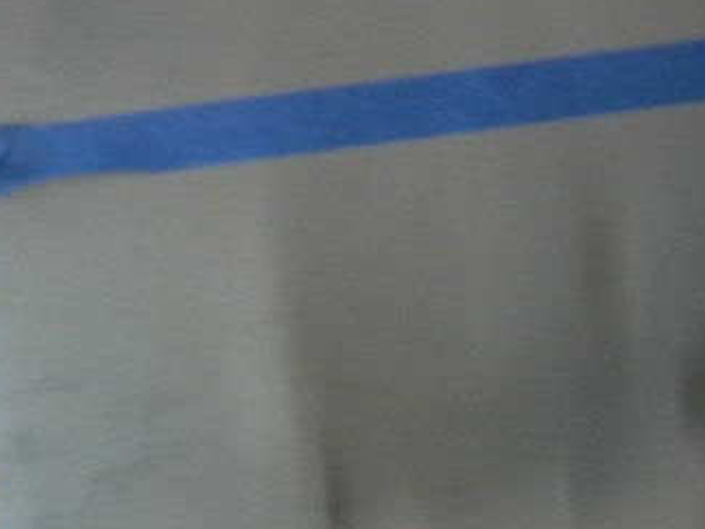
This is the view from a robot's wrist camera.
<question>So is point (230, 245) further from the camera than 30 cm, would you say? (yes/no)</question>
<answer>no</answer>
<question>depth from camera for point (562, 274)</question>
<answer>17.3 cm</answer>
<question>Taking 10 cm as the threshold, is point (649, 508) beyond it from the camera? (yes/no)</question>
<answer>yes</answer>
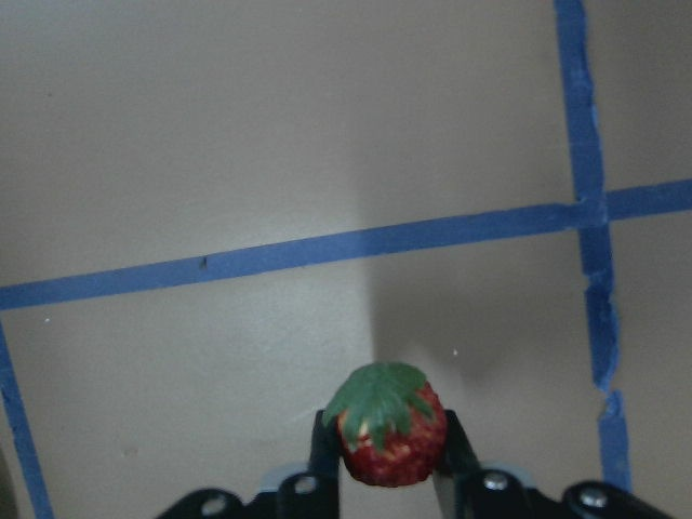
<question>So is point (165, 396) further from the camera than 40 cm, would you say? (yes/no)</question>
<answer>no</answer>
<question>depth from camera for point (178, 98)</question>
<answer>18.1 cm</answer>
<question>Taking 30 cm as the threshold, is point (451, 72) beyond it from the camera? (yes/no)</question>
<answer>no</answer>
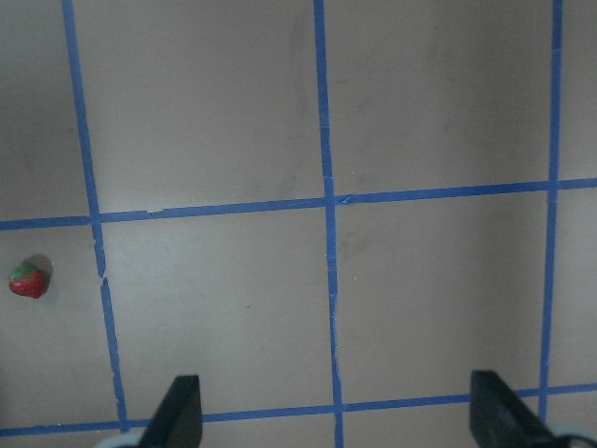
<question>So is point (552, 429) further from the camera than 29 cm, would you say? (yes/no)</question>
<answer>yes</answer>
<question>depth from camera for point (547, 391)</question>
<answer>50.7 cm</answer>
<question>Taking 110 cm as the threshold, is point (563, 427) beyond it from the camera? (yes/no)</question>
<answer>no</answer>
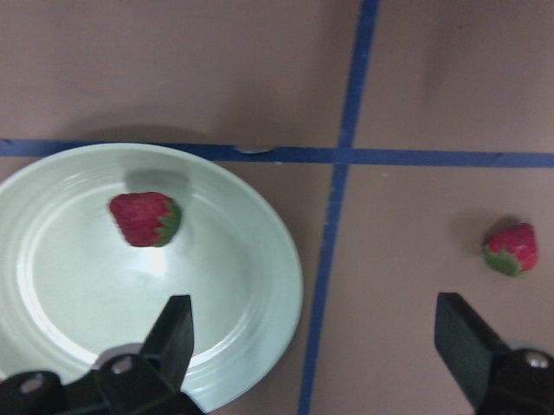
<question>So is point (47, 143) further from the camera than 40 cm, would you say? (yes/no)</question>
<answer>no</answer>
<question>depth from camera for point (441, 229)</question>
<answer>27.1 cm</answer>
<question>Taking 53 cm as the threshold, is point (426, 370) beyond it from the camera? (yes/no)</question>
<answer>no</answer>
